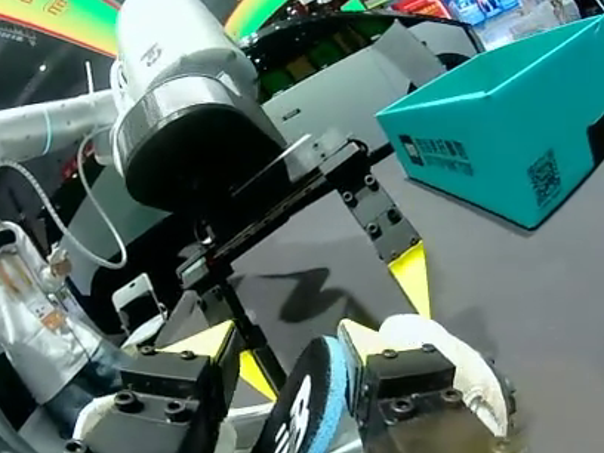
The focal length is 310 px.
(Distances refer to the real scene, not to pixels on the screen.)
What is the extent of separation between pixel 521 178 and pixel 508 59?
1.270ft

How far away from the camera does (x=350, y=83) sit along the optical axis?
2252 mm

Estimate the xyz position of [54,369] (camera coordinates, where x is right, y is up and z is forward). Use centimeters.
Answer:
(-83.5, -50.7, 74.1)

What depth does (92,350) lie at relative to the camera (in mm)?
919

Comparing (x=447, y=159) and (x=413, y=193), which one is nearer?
(x=447, y=159)

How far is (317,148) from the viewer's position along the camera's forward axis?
15.6cm

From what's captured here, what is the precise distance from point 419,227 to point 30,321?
119.3 centimetres

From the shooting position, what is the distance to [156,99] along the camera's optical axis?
11.4cm

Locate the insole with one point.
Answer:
[304, 425]

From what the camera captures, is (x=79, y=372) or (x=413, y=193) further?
(x=79, y=372)

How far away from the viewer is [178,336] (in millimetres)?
545

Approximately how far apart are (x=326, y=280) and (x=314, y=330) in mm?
105

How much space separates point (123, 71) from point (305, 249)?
1.465 feet

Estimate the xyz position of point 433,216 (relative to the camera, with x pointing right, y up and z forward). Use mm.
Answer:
(181, 12, 406)

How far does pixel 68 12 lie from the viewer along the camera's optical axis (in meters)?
3.300

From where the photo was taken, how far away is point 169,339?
21.69 inches

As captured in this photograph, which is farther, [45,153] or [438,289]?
[45,153]

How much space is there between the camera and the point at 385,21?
214.3 centimetres
